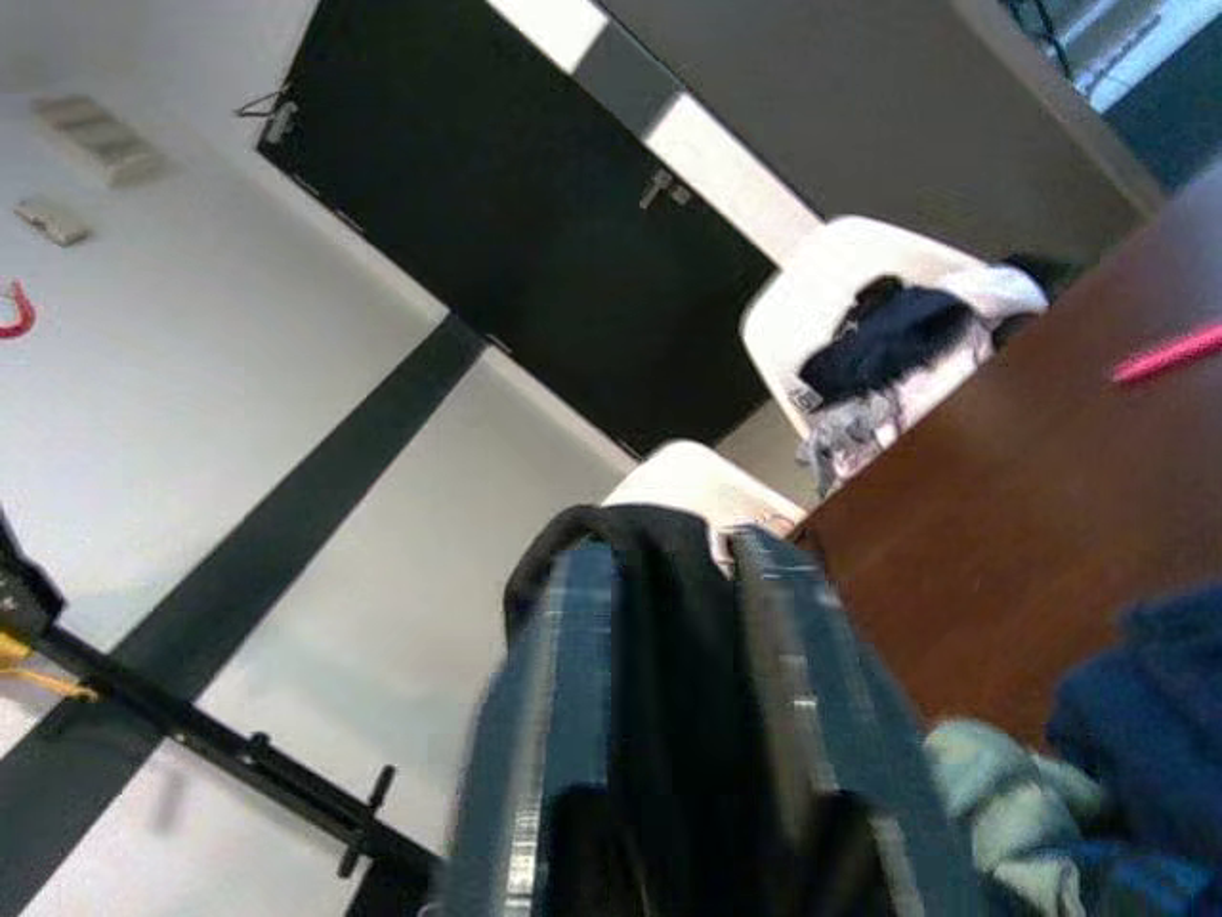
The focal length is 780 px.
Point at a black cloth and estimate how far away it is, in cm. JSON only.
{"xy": [909, 329], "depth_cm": 91.8}
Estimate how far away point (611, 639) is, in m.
0.082
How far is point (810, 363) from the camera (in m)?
1.024
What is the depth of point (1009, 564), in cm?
46.8
